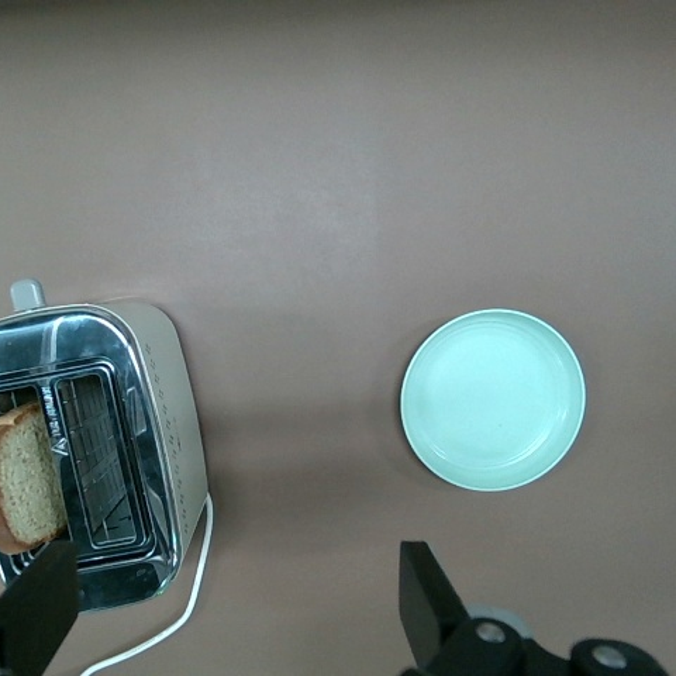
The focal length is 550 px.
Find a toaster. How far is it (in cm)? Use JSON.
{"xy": [103, 366], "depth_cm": 42.3}
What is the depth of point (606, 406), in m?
0.606
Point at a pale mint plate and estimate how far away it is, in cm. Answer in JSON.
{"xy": [493, 390], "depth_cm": 60.0}
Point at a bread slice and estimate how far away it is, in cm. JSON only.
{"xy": [14, 485], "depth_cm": 40.6}
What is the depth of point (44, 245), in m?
0.596
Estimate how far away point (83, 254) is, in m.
0.597
